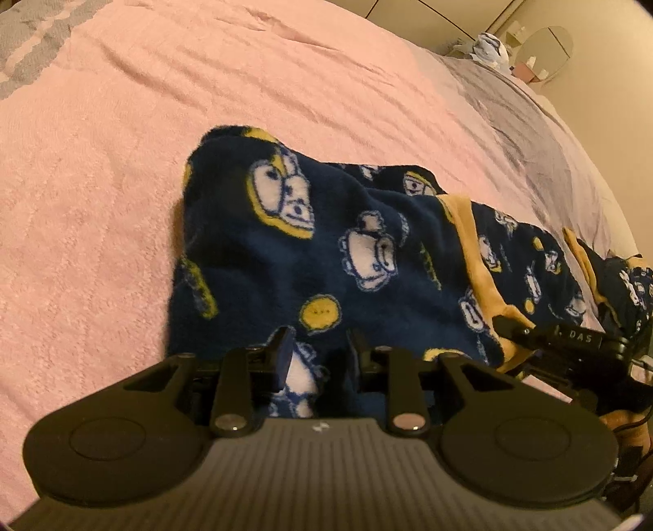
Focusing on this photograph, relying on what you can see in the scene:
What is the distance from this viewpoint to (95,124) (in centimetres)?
22.4

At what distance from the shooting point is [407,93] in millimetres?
594

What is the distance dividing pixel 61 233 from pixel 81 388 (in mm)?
118

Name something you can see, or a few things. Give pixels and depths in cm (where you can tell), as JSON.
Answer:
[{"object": "pink terry-textured blanket", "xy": [172, 172], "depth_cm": 23.7}, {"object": "pink bedspread", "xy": [123, 163], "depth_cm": 21.9}, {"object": "grey sheet", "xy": [527, 135], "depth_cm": 82.2}, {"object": "navy fleece garment", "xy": [327, 253]}]

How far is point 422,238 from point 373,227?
5.6cm

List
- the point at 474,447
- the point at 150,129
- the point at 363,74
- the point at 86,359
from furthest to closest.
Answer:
the point at 363,74, the point at 150,129, the point at 86,359, the point at 474,447

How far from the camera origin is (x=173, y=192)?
228 millimetres

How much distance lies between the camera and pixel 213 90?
1.077 ft

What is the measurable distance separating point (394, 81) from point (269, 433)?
28.72 inches

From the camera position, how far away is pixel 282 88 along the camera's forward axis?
15.35 inches

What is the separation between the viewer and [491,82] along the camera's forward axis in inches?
37.53

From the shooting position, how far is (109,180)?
0.674 ft

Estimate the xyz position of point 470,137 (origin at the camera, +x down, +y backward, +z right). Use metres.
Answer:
(-0.326, -0.665, 0.387)

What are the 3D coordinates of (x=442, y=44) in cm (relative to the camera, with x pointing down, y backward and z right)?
(-164.1, -168.5, 90.6)

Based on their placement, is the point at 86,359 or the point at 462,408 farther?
the point at 86,359

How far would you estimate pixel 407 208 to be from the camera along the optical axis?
22.9cm

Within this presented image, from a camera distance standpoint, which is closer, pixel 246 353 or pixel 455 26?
pixel 246 353

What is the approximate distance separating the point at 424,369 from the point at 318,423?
0.04 m
